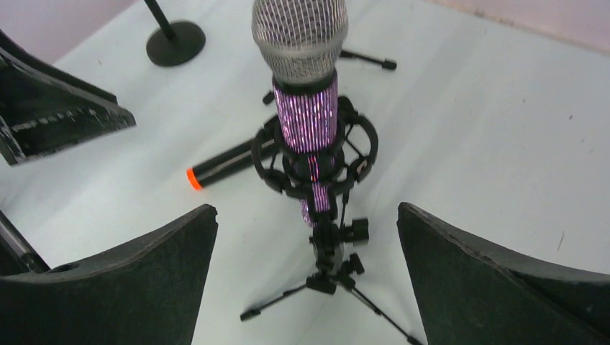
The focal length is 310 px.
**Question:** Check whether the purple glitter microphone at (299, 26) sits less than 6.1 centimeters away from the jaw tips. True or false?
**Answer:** false

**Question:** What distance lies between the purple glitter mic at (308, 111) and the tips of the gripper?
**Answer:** 65 millimeters

